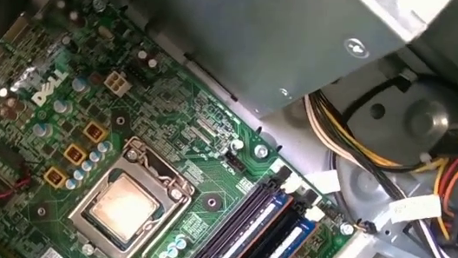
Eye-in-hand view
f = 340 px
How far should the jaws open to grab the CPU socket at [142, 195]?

0.067 meters

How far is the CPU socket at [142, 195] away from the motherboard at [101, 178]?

0.027 meters

